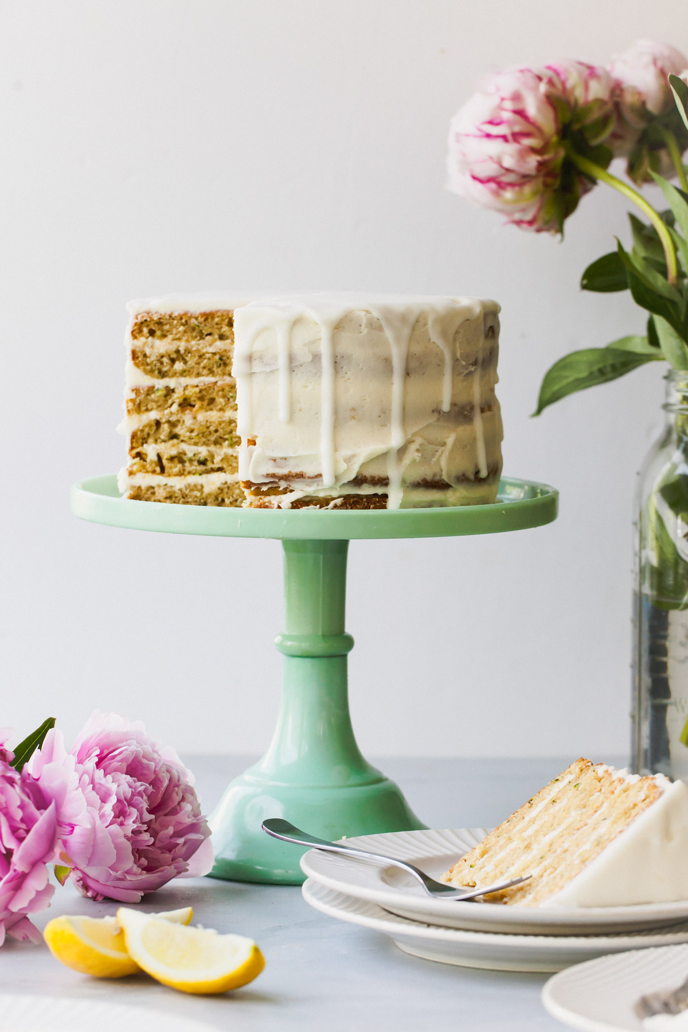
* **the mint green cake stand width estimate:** 10.2 inches
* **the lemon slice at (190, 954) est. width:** 1.1 inches
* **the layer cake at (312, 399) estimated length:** 7.9 inches
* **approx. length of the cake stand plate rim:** 9.6 inches
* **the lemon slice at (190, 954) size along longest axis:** 2.4 inches
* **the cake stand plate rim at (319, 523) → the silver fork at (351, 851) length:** 6.5 inches
